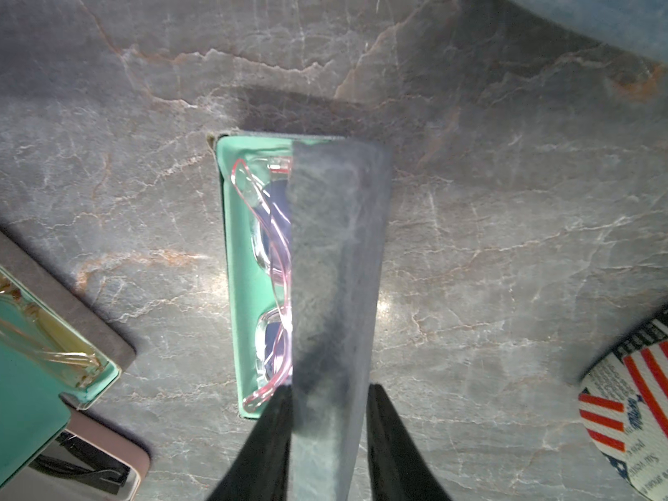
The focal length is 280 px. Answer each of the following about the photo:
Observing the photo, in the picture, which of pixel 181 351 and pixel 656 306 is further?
pixel 181 351

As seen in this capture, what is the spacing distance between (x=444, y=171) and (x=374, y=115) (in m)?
0.042

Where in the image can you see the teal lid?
(327,268)

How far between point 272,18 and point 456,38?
0.263 feet

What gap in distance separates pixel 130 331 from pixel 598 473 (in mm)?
334

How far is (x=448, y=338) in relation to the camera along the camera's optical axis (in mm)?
171

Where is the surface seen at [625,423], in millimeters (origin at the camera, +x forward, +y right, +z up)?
(140, 139, -77)

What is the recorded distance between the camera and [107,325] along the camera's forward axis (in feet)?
0.643

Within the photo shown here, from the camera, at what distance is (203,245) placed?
0.166 meters

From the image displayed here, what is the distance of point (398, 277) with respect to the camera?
16.0cm

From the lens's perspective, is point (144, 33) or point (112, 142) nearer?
point (144, 33)

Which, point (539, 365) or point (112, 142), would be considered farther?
point (539, 365)

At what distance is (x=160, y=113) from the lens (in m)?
0.141

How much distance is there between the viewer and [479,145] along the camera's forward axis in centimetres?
13.2

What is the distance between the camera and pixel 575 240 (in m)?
0.144

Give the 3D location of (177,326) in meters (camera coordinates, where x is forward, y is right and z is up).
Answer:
(0.191, -0.107, -0.048)

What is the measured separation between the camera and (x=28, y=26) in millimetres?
132

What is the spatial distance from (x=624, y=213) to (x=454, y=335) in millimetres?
98
